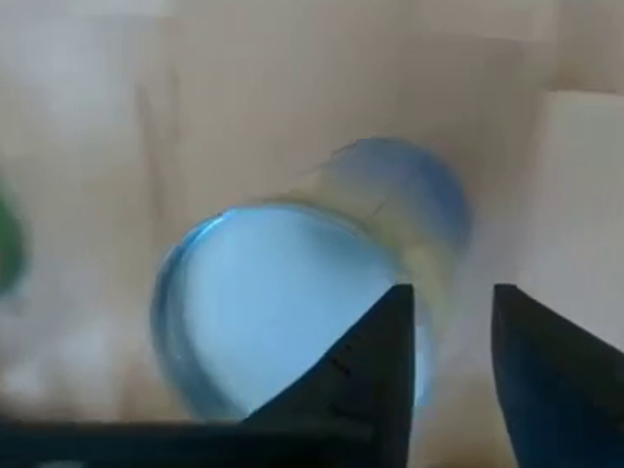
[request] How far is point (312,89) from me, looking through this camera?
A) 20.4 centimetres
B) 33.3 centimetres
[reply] A) 20.4 centimetres
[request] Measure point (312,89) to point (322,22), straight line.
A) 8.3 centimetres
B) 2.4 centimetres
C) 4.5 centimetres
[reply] B) 2.4 centimetres
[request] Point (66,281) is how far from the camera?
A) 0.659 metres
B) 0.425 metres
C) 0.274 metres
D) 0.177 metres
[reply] C) 0.274 metres
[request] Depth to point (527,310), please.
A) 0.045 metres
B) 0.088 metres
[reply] B) 0.088 metres
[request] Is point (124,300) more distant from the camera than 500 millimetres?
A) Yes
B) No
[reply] B) No
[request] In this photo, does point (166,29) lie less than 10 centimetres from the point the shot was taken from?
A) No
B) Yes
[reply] A) No
